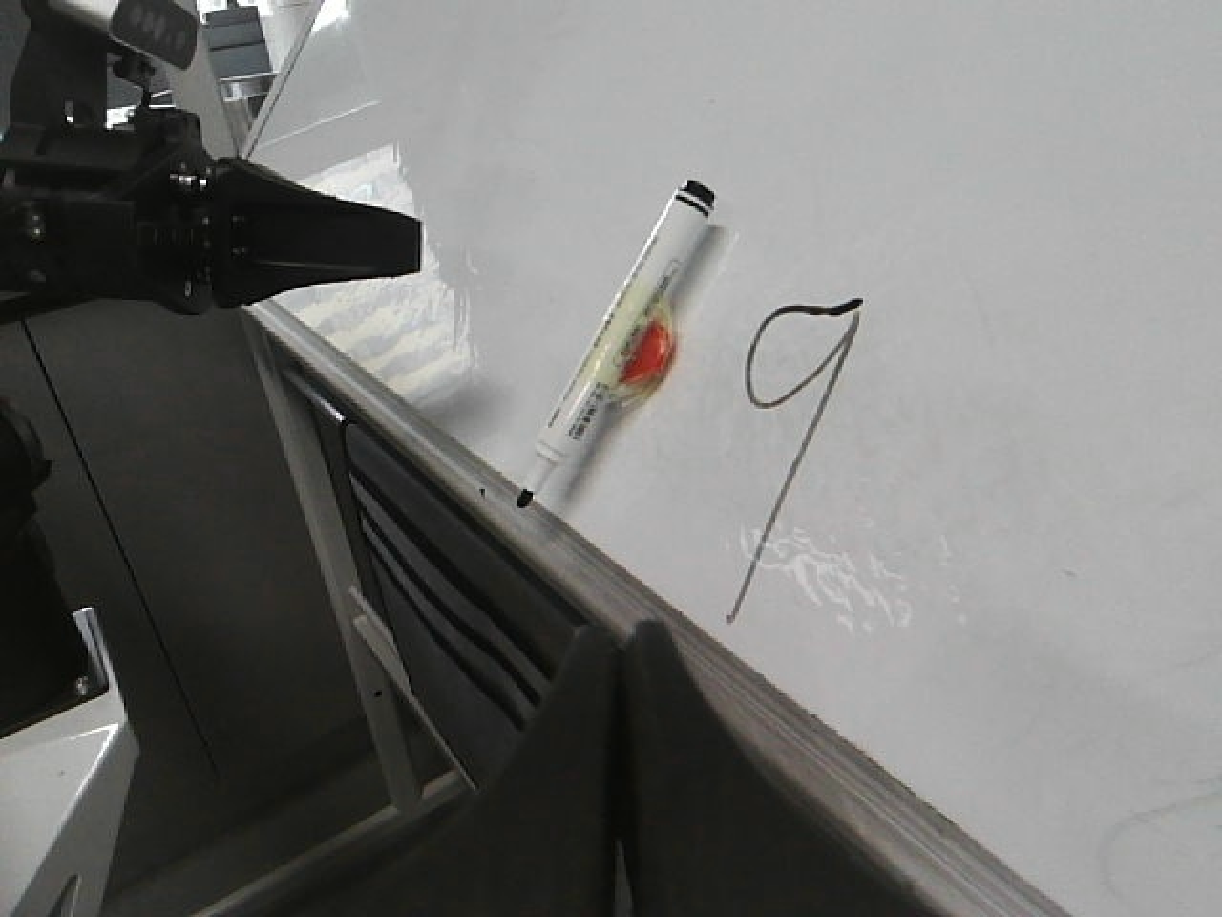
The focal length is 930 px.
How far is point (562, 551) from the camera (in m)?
0.364
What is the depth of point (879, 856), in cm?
23.8
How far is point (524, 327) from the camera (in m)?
0.433
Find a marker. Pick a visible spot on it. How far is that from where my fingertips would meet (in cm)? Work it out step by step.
Where the fingertips would meet: at (623, 692), depth ≈ 11.7 cm
Marker: at (680, 228), depth ≈ 34.4 cm
Ahead = object depth - fingertip depth = 34.4 - 11.7 = 22.7 cm
Right of the fingertips ≈ 2.2 cm
Down from the fingertips ≈ -10.9 cm
Distance = sqrt(ahead^2 + right^2 + down^2) = sqrt(22.7^2 + 2.2^2 + (-10.9)^2) = 25.3 cm
